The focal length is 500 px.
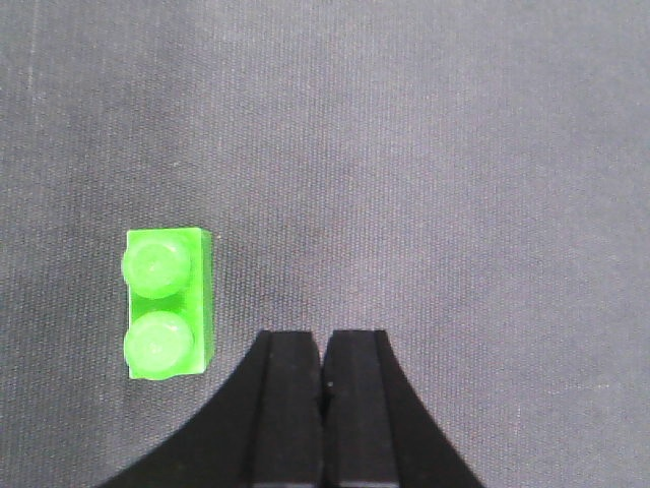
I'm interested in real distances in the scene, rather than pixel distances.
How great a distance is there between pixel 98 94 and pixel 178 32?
49 millimetres

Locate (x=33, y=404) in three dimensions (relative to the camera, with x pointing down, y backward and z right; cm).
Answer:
(8.3, -23.1, -12.8)

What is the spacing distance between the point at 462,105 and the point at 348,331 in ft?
0.637

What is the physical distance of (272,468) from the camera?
0.069 meters

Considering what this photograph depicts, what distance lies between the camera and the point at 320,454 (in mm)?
72

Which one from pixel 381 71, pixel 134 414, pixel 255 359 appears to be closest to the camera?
pixel 255 359

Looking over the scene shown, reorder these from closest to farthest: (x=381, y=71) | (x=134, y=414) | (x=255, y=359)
1. (x=255, y=359)
2. (x=134, y=414)
3. (x=381, y=71)

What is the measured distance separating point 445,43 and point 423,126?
47mm

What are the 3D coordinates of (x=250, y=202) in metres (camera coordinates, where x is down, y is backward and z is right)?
(-0.009, -0.248, -0.031)

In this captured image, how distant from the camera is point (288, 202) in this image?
251 mm

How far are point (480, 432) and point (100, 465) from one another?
6.92 inches

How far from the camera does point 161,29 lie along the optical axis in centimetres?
24.4

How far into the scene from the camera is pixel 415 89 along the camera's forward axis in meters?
0.259

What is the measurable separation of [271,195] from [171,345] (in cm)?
8.9

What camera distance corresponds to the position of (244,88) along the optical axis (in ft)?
0.783

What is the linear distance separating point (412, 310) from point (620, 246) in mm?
122

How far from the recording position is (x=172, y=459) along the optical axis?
0.069 m

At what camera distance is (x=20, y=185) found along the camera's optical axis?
23.9 centimetres

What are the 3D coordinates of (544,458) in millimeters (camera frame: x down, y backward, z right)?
(115, -246, 113)

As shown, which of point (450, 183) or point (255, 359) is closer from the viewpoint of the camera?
point (255, 359)

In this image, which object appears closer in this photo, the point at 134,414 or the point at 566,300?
the point at 134,414

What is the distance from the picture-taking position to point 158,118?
239 mm

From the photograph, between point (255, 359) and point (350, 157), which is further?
point (350, 157)
